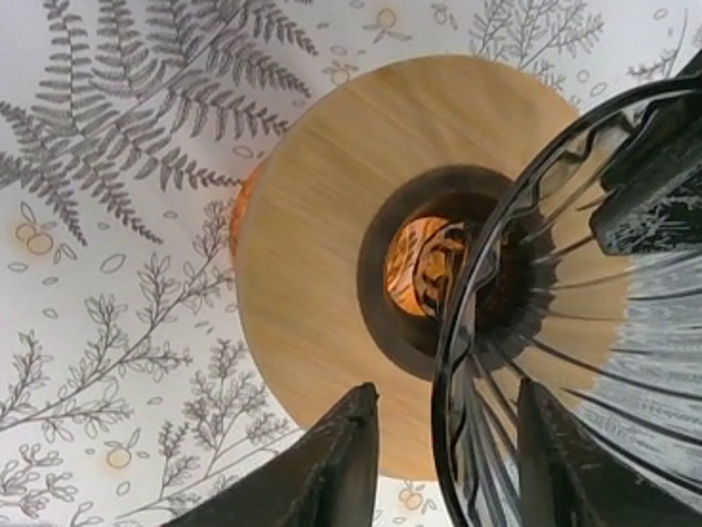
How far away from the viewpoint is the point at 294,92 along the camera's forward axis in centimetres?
33.1

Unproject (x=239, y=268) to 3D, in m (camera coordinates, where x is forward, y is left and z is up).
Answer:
(0.190, 0.027, -0.001)

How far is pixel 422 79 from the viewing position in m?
0.20

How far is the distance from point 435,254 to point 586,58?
21.5 centimetres

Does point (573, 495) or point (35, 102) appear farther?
point (35, 102)

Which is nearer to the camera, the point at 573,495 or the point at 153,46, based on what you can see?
the point at 573,495

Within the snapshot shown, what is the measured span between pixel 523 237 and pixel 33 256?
0.689ft

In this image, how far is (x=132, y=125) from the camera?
0.31 metres

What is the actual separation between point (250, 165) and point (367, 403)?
0.685ft

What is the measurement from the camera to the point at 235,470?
341 mm

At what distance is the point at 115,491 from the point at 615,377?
8.98 inches

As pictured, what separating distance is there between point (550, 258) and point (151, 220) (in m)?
0.19

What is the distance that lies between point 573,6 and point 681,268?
22.6 cm

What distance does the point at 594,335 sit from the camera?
0.19 meters

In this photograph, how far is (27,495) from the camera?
1.039ft

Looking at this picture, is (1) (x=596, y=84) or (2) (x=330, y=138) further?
(1) (x=596, y=84)

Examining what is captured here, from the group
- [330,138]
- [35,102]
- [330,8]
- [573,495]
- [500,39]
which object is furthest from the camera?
[500,39]

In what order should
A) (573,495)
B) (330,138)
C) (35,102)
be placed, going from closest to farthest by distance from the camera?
(573,495), (330,138), (35,102)

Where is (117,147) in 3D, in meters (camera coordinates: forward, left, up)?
(0.313, 0.091, 0.045)

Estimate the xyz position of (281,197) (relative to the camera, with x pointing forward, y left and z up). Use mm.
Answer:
(191, 17, 16)

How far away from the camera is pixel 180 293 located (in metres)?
0.33

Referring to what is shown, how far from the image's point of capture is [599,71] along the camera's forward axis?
376 mm

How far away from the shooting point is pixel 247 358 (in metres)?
0.34
